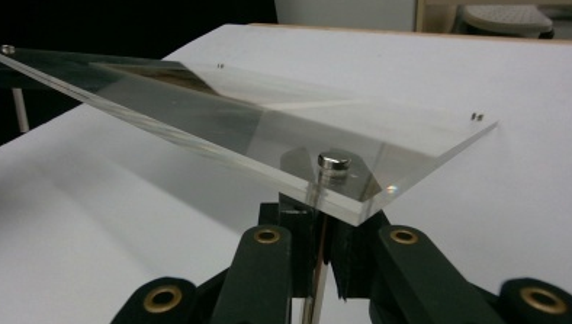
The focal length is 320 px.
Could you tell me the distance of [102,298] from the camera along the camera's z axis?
196 mm

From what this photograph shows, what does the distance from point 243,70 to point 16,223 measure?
28.4 cm

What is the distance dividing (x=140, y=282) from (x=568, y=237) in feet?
0.822

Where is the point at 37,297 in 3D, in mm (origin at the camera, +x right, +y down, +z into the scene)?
(-164, 89, 206)

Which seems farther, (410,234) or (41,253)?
(41,253)

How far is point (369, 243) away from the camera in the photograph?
74 mm

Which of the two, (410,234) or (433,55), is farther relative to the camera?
(433,55)

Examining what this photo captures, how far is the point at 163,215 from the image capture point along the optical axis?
24.2 centimetres

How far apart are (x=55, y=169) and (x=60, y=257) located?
0.443 ft

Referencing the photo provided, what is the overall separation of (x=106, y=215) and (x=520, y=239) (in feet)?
0.943

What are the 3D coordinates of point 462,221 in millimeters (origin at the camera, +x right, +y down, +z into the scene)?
(106, 36, 188)

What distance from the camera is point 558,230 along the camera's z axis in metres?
0.172

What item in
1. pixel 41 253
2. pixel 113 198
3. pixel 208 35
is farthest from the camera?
pixel 208 35

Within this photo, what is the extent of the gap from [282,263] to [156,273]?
0.172m

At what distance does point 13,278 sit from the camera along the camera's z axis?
0.733 feet

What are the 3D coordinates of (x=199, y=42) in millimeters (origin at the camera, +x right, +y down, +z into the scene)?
(-147, -202, 537)

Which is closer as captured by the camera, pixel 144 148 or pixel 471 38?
pixel 144 148

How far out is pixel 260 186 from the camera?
0.244 m

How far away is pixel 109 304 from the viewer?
19.2cm

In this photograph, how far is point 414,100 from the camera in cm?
29.0

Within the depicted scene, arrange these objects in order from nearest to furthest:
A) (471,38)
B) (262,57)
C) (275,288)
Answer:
(275,288) < (471,38) < (262,57)

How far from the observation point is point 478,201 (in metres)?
0.197

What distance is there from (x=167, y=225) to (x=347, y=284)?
0.616ft
